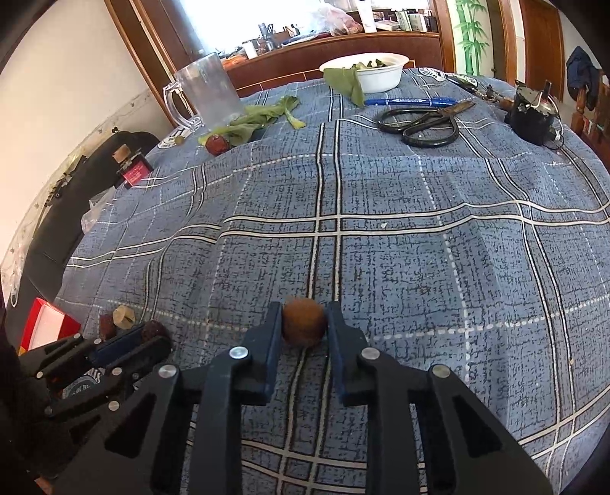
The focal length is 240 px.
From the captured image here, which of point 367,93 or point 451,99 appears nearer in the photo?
point 451,99

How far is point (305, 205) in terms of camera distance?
7.17 inches

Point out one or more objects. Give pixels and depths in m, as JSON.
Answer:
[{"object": "brown fruit", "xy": [304, 321], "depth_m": 0.106}]

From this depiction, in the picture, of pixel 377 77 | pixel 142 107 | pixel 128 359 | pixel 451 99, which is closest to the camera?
pixel 128 359

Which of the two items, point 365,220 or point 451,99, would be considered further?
point 451,99

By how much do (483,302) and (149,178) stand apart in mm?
486

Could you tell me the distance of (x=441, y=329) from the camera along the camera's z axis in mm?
99

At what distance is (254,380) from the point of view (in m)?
0.07

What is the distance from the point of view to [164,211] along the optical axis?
0.840 feet

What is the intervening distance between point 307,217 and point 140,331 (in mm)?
153

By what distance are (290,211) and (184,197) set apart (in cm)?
15.5

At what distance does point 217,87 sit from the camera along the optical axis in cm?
29.0

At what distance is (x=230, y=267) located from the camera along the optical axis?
0.16 metres

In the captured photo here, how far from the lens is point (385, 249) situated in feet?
0.46

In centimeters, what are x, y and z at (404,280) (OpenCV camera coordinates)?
(5.8, 1.6, 12.5)

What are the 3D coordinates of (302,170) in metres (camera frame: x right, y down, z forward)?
(0.001, -0.072, 0.199)

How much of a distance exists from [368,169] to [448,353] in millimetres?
151

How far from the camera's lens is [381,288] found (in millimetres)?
126
